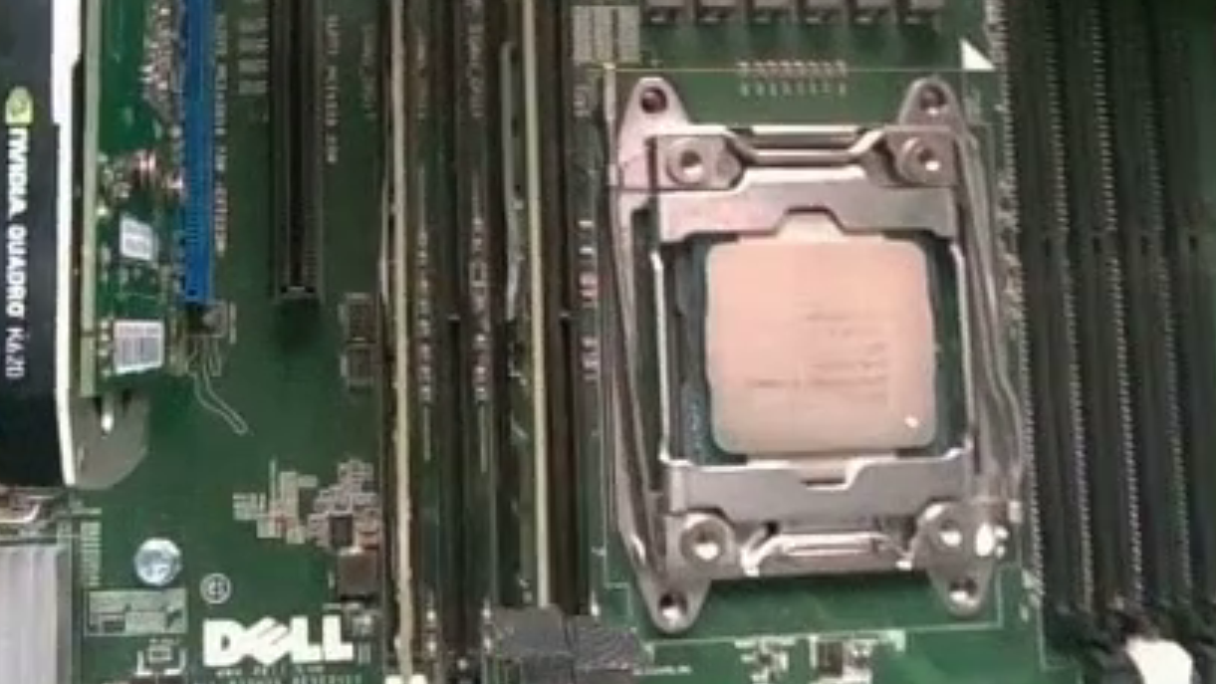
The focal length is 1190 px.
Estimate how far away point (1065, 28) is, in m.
0.234
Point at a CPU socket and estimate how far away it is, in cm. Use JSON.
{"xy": [811, 347], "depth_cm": 21.9}
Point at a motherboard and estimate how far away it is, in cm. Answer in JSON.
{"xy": [261, 560], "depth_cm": 21.3}
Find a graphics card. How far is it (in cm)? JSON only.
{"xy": [34, 141], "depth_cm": 14.9}
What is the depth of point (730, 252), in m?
0.219
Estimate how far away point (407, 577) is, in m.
0.210
